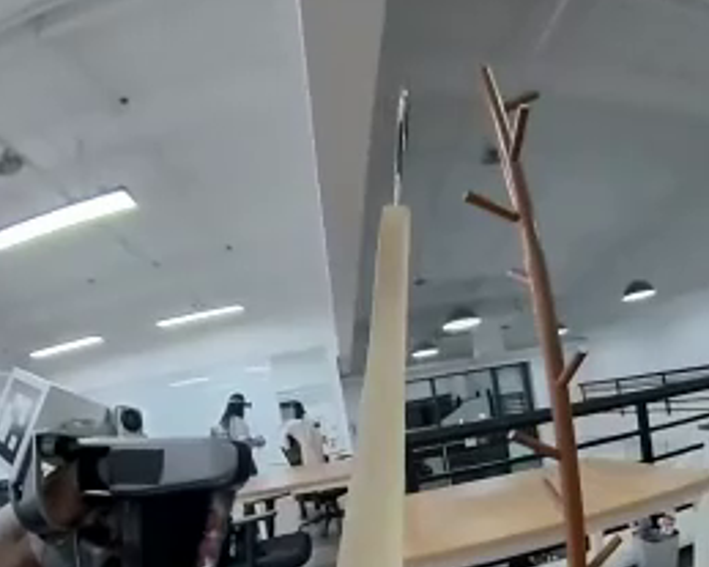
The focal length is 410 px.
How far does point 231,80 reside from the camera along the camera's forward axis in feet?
9.686

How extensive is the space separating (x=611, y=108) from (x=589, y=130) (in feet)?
1.094

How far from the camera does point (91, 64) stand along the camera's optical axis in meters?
2.444

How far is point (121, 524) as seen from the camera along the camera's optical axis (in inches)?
8.47

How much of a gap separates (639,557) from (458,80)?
3366 mm

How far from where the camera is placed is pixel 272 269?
642.9 centimetres

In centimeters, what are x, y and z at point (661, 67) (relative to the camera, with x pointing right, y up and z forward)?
(236.5, 189.8, 285.9)

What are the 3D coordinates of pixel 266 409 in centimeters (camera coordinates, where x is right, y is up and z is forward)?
(-138.6, -190.2, 614.4)

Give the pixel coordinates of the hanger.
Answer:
[365, 521]

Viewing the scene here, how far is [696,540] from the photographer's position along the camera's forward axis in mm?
944

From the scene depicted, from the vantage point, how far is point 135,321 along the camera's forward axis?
624.5cm

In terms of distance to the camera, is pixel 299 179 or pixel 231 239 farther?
pixel 231 239

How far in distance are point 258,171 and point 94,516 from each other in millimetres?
4101

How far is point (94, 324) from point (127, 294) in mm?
883

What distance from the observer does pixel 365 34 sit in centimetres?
113.0

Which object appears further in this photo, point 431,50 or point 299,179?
point 299,179

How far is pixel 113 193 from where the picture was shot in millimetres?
2601

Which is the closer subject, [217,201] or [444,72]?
[444,72]
